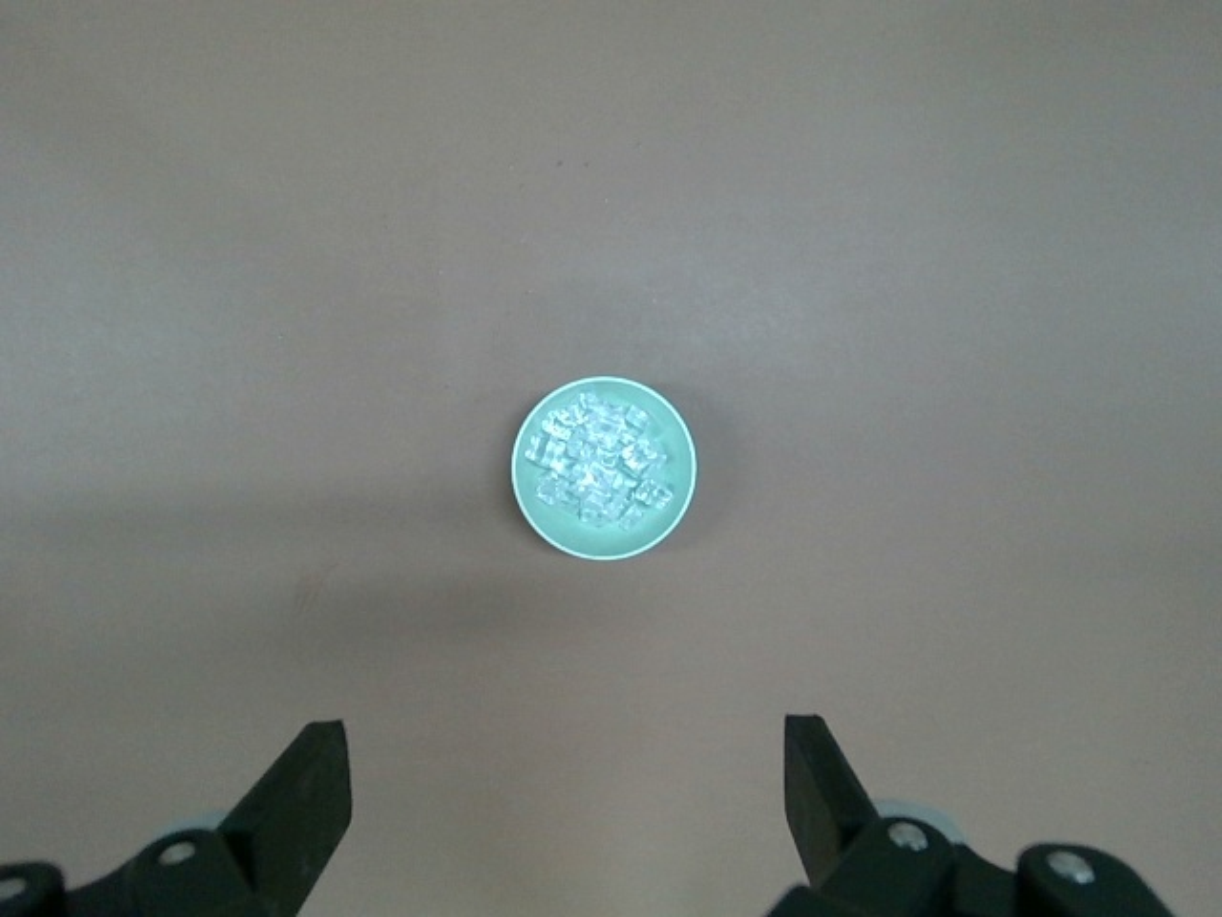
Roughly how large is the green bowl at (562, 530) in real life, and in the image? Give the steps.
Actual size ≈ 13.6 cm
Edges: (512, 468), (695, 468)
Apparent size = 695 - 512 = 183 px
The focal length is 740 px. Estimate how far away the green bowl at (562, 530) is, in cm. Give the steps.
Distance from the camera = focal length · actual size / apparent size = 740 · 13.6 / 183 = 55.0 cm
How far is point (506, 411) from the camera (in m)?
0.585
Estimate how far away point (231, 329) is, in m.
0.572
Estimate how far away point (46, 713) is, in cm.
60.0
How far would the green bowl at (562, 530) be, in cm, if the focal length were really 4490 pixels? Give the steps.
Distance from the camera = focal length · actual size / apparent size = 4490 · 13.6 / 183 = 333.7 cm
